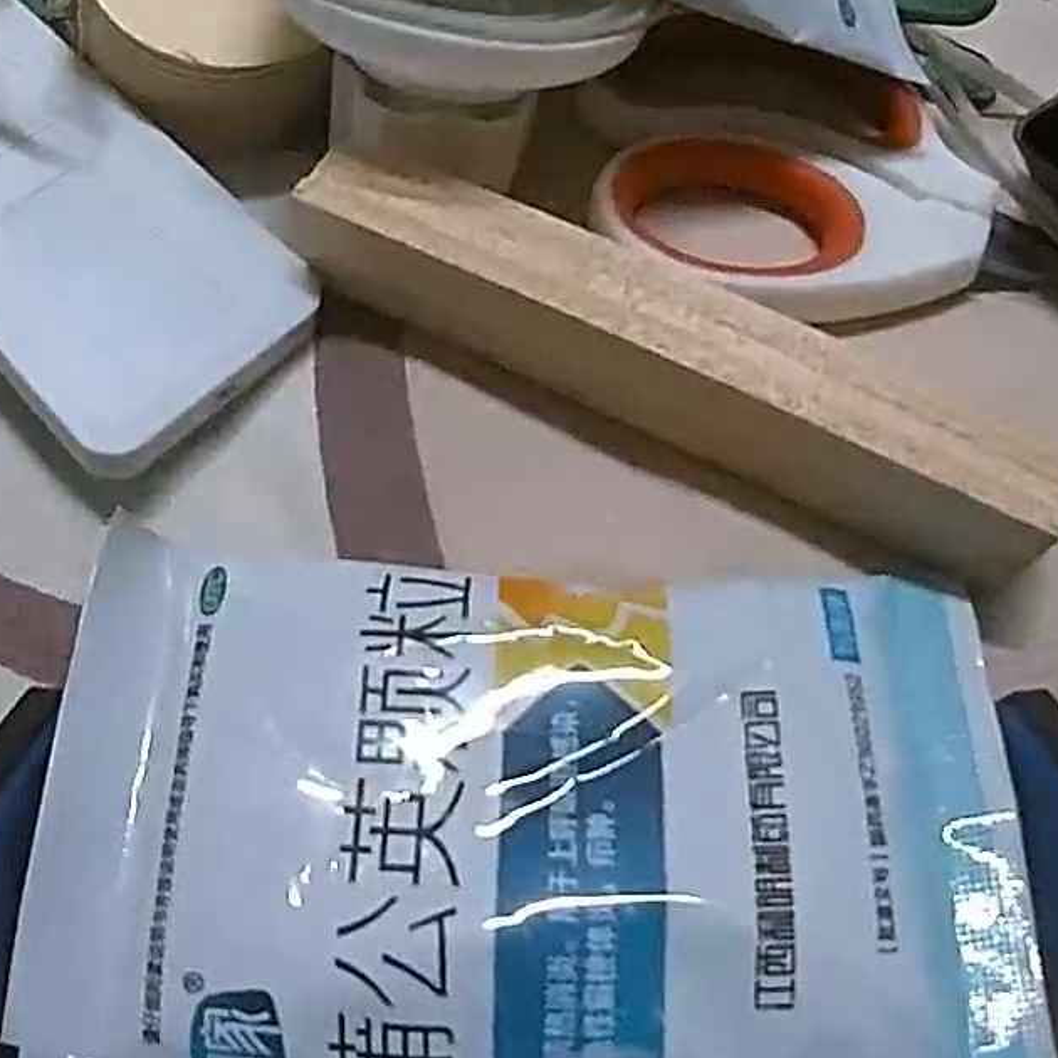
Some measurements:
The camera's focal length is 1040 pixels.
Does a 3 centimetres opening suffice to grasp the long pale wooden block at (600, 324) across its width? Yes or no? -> Yes.
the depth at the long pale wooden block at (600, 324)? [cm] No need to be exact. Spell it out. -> Eleven centimetres.
